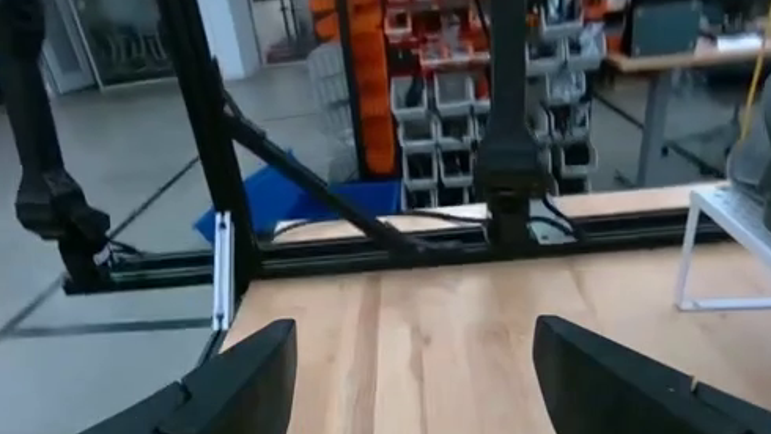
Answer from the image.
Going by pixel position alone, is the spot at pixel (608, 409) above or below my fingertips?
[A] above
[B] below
B
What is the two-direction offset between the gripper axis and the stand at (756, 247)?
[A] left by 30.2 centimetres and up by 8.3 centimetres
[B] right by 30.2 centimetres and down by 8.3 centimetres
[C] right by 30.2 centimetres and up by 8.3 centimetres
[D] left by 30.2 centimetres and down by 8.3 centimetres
B
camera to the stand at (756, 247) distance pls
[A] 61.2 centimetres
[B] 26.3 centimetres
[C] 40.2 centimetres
C
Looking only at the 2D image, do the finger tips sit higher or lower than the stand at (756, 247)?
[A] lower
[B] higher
A
